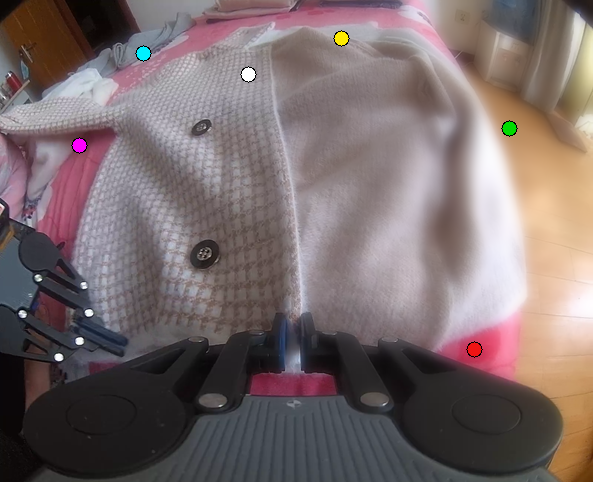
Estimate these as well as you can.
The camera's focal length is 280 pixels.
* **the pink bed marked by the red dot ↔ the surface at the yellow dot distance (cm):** 46
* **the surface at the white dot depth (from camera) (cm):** 35
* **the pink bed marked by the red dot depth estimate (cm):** 17
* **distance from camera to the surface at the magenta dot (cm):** 39
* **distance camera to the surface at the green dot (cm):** 88
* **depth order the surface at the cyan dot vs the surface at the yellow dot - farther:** surface at the cyan dot
